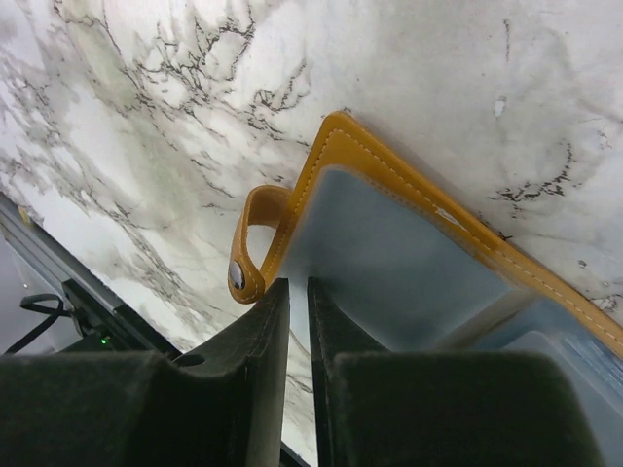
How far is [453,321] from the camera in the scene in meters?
0.113

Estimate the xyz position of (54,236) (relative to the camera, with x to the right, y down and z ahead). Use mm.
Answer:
(-251, 1, 366)

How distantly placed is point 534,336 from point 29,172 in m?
0.398

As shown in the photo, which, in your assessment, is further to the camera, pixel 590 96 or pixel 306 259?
pixel 306 259

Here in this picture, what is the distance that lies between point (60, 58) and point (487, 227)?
243mm

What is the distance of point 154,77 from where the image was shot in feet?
0.553

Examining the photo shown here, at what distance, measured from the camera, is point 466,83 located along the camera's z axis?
0.092m

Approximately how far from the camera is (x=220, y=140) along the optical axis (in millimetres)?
157

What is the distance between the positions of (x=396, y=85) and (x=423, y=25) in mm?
15

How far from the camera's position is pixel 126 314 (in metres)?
0.335

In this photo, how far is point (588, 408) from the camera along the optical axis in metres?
0.101

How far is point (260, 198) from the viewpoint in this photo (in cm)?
13.8

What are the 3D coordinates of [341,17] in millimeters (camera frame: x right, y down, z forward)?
(7, -60, 105)

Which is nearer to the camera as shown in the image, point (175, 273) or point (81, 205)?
point (175, 273)

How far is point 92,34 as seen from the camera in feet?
0.607

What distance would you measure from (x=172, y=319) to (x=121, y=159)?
11.4cm

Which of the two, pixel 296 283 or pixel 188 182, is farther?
pixel 188 182

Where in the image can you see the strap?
(250, 244)
